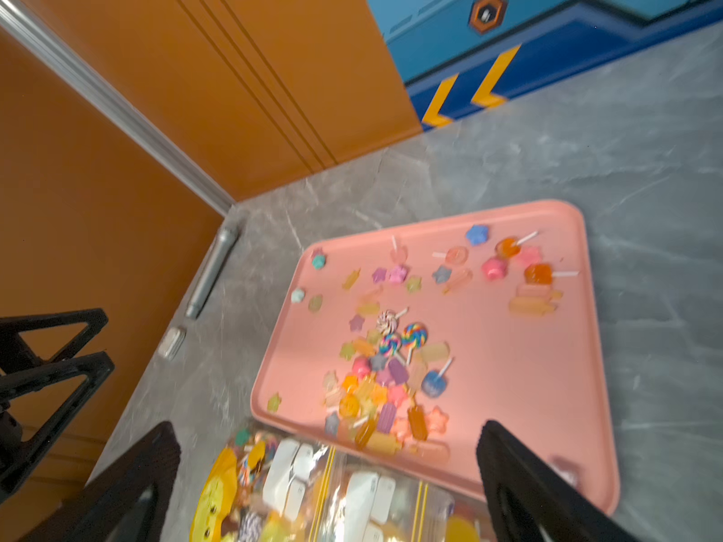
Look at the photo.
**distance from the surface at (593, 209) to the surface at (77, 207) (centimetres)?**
88.0 cm

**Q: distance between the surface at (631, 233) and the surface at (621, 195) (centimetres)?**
4.4 cm

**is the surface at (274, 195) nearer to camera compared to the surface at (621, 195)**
No

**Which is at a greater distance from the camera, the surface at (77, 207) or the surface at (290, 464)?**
The surface at (77, 207)

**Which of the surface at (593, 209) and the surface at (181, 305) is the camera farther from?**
The surface at (181, 305)

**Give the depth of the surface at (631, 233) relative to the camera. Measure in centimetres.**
30.3 cm

